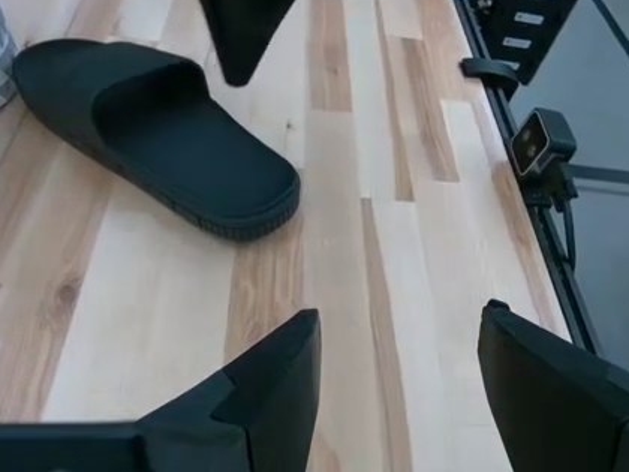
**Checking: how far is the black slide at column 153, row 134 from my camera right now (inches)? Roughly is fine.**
around 14 inches

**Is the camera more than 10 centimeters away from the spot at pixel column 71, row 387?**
yes

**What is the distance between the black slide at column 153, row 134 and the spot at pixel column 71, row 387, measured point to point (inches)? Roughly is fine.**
around 7 inches

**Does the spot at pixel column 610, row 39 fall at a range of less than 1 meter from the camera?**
no

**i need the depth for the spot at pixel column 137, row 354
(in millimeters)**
around 282 millimeters

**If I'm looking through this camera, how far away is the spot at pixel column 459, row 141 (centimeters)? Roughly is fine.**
around 43 centimeters

